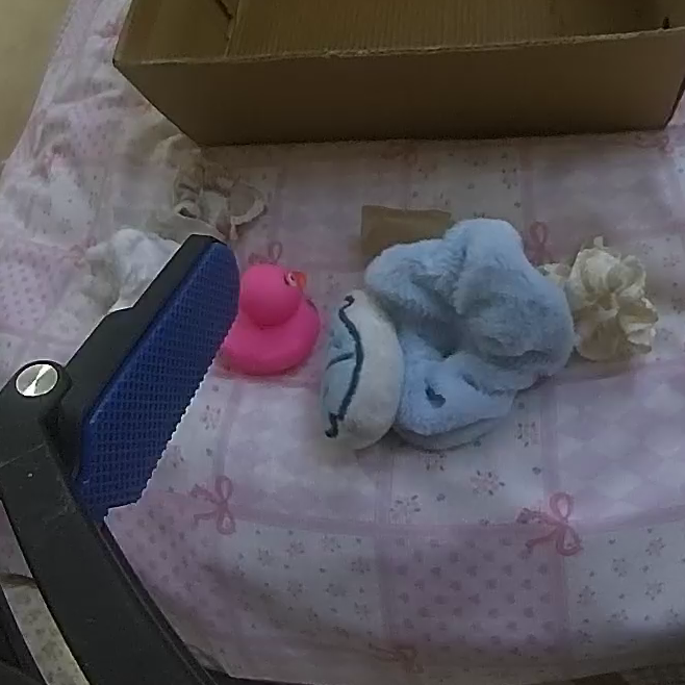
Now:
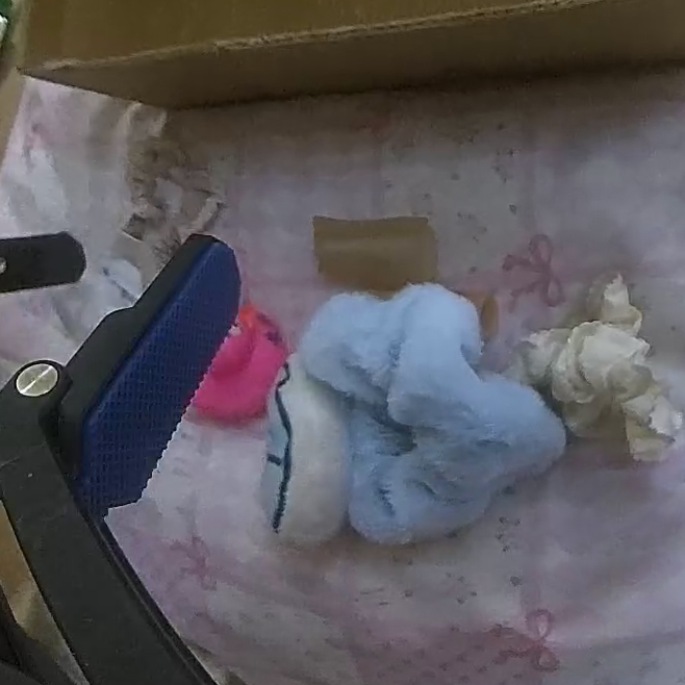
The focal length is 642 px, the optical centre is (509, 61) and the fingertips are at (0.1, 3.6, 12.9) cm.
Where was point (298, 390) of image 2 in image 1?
[363, 308]
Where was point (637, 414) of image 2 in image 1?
[634, 304]
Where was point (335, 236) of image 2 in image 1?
[384, 216]
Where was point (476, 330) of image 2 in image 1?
[519, 239]
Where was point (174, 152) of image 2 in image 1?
[219, 169]
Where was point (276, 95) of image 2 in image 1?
[308, 139]
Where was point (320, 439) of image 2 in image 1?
[382, 343]
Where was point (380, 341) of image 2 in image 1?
[446, 254]
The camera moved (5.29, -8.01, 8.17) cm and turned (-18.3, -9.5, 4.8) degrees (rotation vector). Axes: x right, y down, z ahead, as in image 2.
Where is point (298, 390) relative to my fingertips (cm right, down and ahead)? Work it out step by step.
Same point in image 1: (363, 308)
Lens distortion: too large to triangulate
Estimated depth ≈ 16.8 cm
Right of the camera ≈ -6.4 cm
Down from the camera ≈ 9.9 cm
From the fingertips = (right, down, depth) - fingertips = (-6.4, 9.9, 16.8) - (0.1, 3.6, 12.9) = (-6.5, 6.3, 3.9) cm
Is that point where the fingertips would close? no
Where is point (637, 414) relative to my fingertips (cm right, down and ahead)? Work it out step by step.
Same point in image 1: (634, 304)
Lens distortion: too large to triangulate
Estimated depth ≈ 14.2 cm
Right of the camera ≈ 3.2 cm
Down from the camera ≈ 8.9 cm
From the fingertips = (right, down, depth) - fingertips = (3.2, 8.9, 14.2) - (0.1, 3.6, 12.9) = (3.1, 5.3, 1.3) cm
Is that point where the fingertips would close? no
